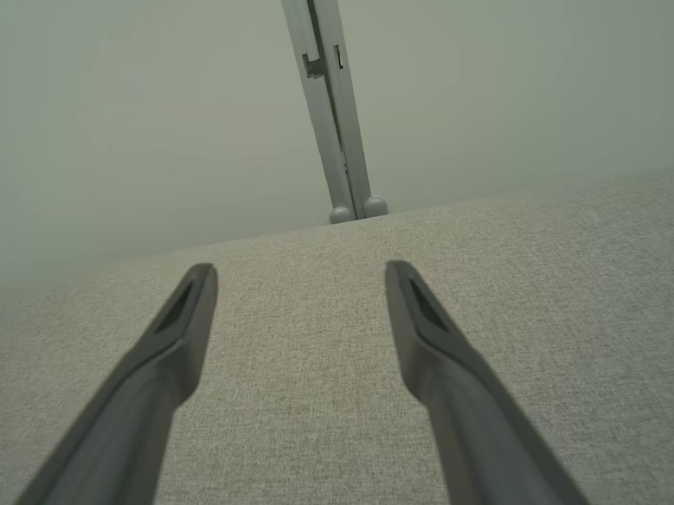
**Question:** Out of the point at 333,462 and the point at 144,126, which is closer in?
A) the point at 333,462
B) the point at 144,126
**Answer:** A) the point at 333,462

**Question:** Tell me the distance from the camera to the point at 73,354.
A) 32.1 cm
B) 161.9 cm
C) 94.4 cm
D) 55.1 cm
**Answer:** A) 32.1 cm

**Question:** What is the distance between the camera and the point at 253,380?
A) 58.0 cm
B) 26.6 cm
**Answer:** B) 26.6 cm

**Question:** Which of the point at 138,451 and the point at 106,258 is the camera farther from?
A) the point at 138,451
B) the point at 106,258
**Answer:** B) the point at 106,258

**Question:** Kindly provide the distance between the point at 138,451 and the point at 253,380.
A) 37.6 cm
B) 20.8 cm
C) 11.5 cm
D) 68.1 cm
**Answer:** B) 20.8 cm

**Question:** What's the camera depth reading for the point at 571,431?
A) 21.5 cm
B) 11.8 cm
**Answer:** A) 21.5 cm

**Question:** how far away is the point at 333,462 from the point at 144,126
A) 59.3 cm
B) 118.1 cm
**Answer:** A) 59.3 cm

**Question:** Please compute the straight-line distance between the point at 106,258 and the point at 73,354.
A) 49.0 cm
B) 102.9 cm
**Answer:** A) 49.0 cm

